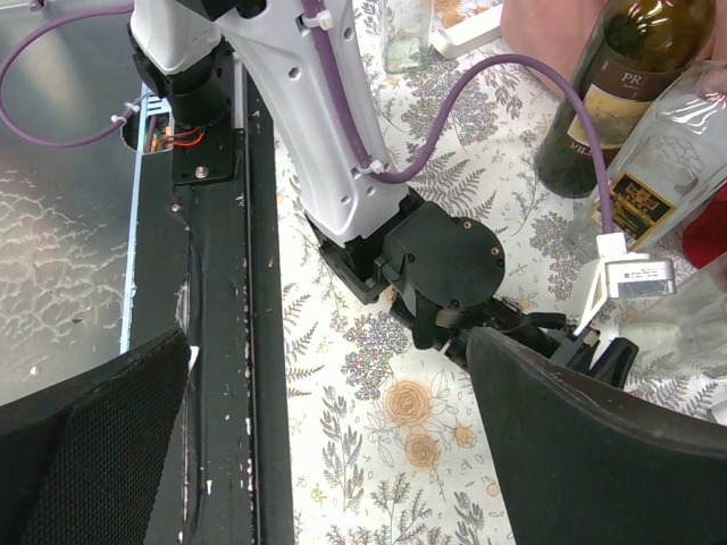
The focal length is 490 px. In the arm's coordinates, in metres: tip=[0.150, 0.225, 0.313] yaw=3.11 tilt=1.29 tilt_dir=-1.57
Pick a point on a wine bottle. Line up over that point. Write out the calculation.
Wine bottle: pixel (651, 33)
Going straight down, the gripper lands at: (369, 440)
Offset right in the picture ≈ 0.208 m
Offset up in the picture ≈ 0.246 m
Picture right, in the arm's axes = (cos(yaw), sin(yaw)) = (cos(3.11), sin(3.11)) = (-1.000, 0.032)
Picture up, in the arm's axes = (-sin(yaw), cos(yaw)) = (-0.032, -1.000)
Move = offset right × picture right + offset up × picture up = 0.208 × (-1.000, 0.032) + 0.246 × (-0.032, -1.000) = (-0.216, -0.239) m
New position = tip + move = (0.150, 0.225) + (-0.216, -0.239) = (-0.066, -0.014) m
Length of the move = √((-0.216)² + (-0.239)²) = 0.322 m
Already lined up (within 0.02 m)? 0.322 ≥ 0.02, so no
